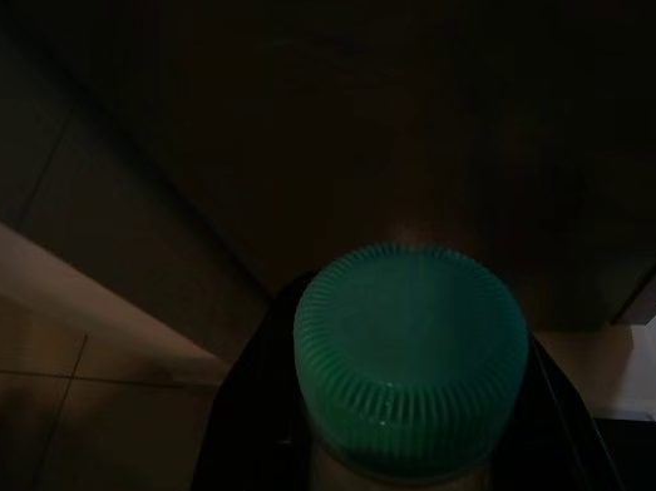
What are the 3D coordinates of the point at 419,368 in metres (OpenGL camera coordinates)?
(0.011, -0.015, -0.063)

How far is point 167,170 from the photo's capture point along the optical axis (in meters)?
0.516

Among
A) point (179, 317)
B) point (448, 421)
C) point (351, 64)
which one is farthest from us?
point (179, 317)

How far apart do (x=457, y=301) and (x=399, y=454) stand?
21 millimetres

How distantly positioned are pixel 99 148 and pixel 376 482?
0.475 m

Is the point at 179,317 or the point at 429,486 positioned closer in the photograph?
the point at 429,486

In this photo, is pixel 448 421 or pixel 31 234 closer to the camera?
pixel 448 421

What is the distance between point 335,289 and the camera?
73 mm

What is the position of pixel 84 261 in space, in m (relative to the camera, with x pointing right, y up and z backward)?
(-0.225, -0.014, -0.486)

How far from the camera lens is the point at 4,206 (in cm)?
40.3

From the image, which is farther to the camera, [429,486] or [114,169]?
[114,169]

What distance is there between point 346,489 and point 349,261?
0.105ft

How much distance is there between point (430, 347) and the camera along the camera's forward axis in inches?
2.56

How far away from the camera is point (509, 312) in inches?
2.80

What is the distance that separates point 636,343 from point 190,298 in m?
0.699

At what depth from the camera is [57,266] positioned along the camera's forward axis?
473mm

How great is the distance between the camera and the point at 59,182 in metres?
0.446

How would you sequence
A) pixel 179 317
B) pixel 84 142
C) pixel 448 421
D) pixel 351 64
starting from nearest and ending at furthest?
1. pixel 448 421
2. pixel 351 64
3. pixel 84 142
4. pixel 179 317

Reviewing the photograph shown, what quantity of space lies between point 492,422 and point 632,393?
2.855 feet

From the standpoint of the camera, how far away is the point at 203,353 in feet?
2.498

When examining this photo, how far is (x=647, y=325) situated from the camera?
31.93 inches

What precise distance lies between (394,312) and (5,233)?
0.439 meters

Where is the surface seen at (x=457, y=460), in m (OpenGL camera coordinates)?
(0.016, -0.027, -0.063)
